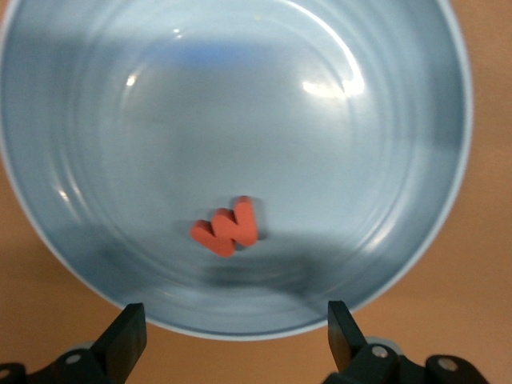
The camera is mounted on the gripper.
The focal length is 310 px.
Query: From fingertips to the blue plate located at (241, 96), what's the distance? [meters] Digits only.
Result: 0.107
